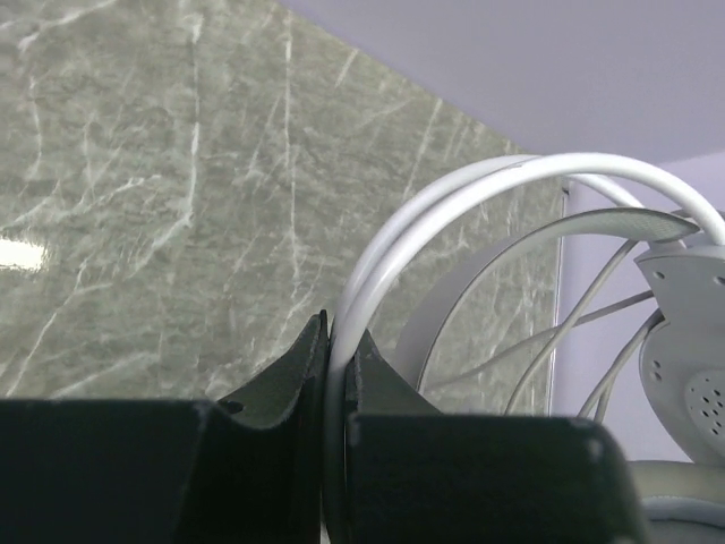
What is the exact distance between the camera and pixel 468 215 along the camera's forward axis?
2.167ft

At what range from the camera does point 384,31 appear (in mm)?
522

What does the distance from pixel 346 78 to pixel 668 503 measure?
1.679 ft

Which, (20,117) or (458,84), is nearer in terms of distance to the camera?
(20,117)

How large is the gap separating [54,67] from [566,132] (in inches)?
26.14

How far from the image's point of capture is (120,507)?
0.029 metres

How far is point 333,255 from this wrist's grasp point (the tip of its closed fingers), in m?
0.374

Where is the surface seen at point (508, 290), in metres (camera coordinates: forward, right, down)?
(0.710, 0.236, 0.025)

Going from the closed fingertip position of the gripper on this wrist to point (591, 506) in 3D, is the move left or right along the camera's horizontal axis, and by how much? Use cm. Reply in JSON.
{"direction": "right", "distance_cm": 2.2}

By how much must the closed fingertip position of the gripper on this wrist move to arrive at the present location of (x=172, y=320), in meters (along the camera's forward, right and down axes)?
(0.265, -0.170, 0.025)

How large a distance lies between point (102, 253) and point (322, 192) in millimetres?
236

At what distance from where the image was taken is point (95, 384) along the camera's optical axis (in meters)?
0.376

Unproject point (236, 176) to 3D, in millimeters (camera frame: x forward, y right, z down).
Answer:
(454, -128, -101)

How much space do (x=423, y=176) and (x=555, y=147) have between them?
0.946 ft

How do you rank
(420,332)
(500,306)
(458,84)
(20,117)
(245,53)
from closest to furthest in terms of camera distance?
(420,332) → (20,117) → (245,53) → (458,84) → (500,306)

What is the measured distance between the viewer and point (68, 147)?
370mm

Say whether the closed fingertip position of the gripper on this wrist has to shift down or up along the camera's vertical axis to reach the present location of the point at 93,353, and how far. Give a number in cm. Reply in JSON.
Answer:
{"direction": "down", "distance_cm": 4.9}

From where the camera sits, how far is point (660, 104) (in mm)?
588

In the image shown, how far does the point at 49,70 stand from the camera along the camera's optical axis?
0.363m

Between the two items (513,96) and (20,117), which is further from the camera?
(513,96)

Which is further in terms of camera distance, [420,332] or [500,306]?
[500,306]

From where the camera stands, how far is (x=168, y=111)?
41.7 centimetres

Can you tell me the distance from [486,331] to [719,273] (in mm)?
531

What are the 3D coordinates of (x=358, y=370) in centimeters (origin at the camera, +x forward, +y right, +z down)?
(9.5, -0.1, 2.0)

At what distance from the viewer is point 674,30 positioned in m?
0.458

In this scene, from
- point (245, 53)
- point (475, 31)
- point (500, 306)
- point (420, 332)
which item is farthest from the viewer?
point (500, 306)

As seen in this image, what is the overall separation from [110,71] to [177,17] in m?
0.089
